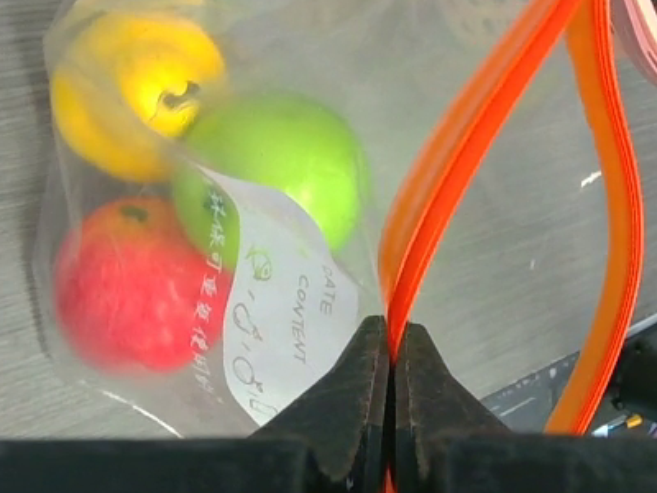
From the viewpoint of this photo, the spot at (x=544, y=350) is 0.527 metres away.
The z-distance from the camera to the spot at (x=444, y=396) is 0.095 metres.
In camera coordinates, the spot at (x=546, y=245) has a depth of 0.503 metres.
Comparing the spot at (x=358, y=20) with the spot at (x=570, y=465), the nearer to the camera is the spot at (x=570, y=465).
